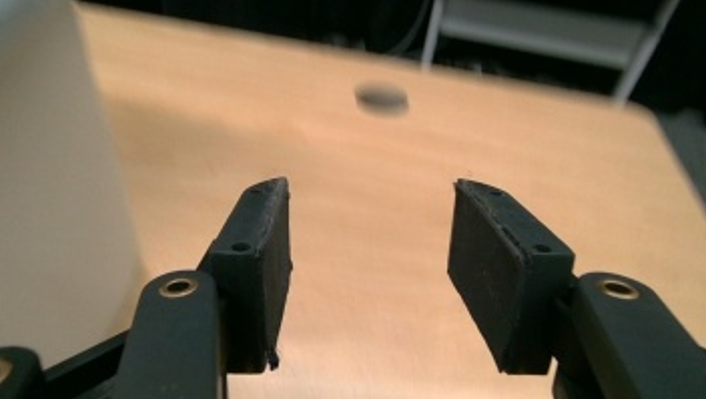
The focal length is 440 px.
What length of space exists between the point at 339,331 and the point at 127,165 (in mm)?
194

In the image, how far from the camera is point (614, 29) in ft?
5.095

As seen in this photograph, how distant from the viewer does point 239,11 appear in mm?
1435

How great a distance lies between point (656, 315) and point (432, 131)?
31.2 cm

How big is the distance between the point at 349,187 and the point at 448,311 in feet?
0.364

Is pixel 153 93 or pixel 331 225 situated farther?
pixel 153 93

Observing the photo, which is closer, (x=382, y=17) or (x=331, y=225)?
(x=331, y=225)

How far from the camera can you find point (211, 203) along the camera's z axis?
275 millimetres

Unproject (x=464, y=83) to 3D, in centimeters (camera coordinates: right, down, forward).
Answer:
(11.2, -11.7, 44.4)

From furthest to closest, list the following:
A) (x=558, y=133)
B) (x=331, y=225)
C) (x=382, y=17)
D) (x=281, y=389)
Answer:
(x=382, y=17), (x=558, y=133), (x=331, y=225), (x=281, y=389)

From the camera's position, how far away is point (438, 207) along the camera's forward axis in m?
0.292

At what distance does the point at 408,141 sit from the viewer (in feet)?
1.154

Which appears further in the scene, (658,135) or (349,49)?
(349,49)

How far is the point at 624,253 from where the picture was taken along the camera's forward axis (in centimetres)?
27.5

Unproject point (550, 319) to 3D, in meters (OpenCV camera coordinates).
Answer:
(0.034, 0.021, 0.077)

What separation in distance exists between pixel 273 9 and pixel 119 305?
1675 mm

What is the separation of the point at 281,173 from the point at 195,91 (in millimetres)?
144

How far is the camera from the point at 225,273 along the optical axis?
0.074 metres

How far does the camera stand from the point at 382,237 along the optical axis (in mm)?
265

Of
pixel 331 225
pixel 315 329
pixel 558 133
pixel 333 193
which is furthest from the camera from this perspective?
pixel 558 133

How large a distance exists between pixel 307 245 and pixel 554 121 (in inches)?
10.77

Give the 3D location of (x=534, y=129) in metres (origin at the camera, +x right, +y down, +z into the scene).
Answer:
(0.158, -0.061, 0.385)

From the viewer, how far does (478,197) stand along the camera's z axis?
0.315ft
